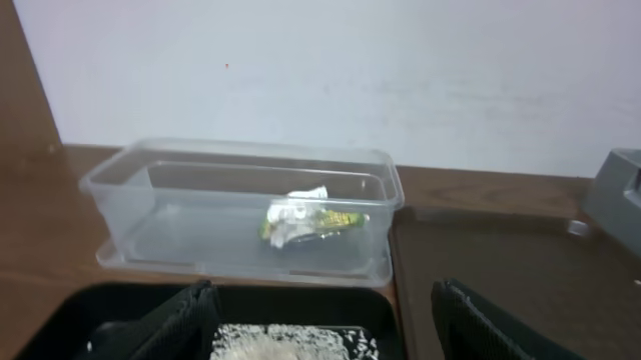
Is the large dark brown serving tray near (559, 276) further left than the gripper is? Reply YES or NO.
NO.
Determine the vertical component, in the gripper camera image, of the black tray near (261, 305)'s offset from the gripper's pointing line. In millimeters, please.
Down: 160 mm.
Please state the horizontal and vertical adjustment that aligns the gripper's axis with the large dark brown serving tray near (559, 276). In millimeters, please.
Right: 271 mm and down: 189 mm.
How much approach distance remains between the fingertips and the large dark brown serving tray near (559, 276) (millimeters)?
Around 213 mm.
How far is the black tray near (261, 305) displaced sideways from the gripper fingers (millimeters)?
Left: 55 mm.
